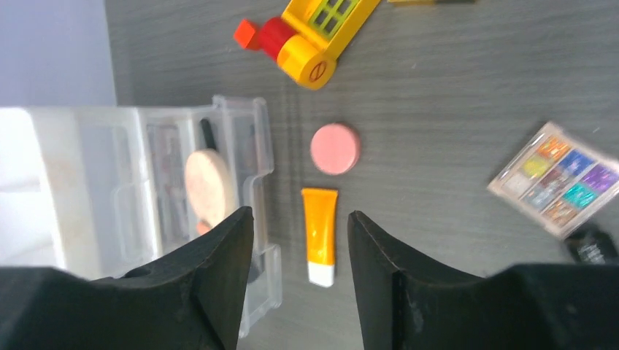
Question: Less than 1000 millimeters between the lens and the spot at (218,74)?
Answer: yes

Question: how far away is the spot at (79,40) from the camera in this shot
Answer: 57.6 centimeters

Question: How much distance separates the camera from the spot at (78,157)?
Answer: 27.4 centimeters

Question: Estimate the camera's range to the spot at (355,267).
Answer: 12.9 centimeters

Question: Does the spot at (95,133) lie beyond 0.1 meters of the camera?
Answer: yes

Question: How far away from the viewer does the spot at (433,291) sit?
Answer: 5.2 centimeters

